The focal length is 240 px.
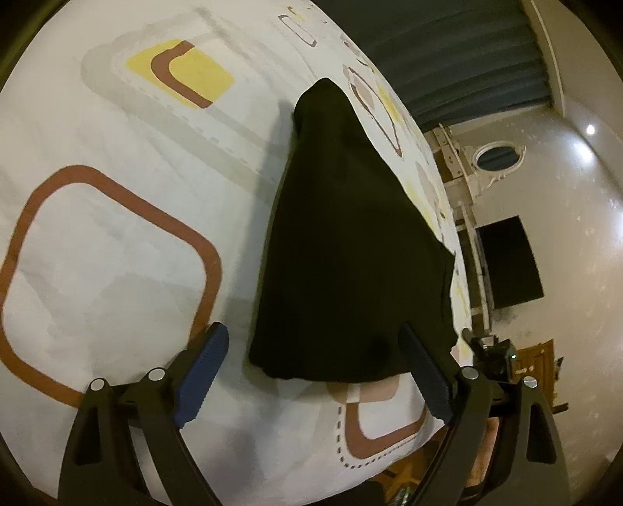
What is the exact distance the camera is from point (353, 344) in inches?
5.38

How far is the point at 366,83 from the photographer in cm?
55.5

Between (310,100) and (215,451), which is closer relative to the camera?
(215,451)

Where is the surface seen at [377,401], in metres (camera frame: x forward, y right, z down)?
(0.191, 0.061, 0.134)

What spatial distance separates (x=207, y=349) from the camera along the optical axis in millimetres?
84

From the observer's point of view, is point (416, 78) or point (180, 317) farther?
point (416, 78)

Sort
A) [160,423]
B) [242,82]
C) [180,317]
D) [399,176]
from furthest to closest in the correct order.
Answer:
[399,176], [242,82], [180,317], [160,423]

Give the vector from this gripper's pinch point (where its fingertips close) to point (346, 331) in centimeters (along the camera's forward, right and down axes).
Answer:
(0.6, 2.0, 0.8)

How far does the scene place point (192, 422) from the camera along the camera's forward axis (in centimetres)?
7.9

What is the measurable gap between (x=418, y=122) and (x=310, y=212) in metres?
3.351

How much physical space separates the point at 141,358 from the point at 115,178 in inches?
3.28

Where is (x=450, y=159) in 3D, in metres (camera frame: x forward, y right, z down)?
(2.170, 1.519, -1.120)

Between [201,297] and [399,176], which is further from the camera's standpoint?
[399,176]

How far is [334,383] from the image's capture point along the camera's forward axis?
0.507 feet

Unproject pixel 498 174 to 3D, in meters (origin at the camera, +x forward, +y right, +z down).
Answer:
(2.043, 2.168, -0.999)

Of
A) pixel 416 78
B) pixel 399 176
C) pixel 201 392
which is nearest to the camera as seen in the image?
pixel 201 392

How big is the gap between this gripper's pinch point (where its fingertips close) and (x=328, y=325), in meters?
0.009

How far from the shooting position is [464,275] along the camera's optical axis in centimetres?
94.2

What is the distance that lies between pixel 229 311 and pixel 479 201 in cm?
284.8

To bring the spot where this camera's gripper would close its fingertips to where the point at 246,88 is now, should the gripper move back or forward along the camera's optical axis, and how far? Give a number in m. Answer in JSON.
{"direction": "forward", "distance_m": 0.036}

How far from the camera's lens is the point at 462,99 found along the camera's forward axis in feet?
6.876

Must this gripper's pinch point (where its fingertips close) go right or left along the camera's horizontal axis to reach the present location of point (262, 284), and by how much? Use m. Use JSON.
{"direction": "left", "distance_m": 0.029}

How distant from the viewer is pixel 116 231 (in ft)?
0.255

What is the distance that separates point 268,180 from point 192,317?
10.6cm

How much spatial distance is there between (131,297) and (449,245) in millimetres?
849

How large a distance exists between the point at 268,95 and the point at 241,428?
0.854 ft

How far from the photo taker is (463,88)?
1.963 m
